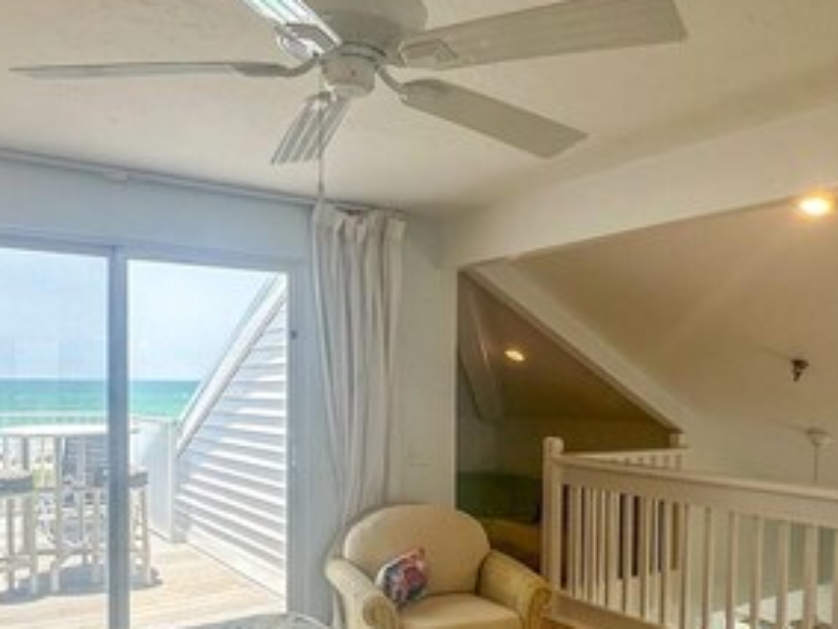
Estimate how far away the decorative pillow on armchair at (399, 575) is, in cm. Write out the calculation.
Edge pixels: (378, 587), (429, 565)
Physical size ≈ 24.3 cm
Apparent size = √((429 - 378)² + (587 - 565)²) = 56 px
Focal length ≈ 750 px
Depth = focal length × physical size / apparent size = 750 × 24.3 / 56 = 325.4 cm
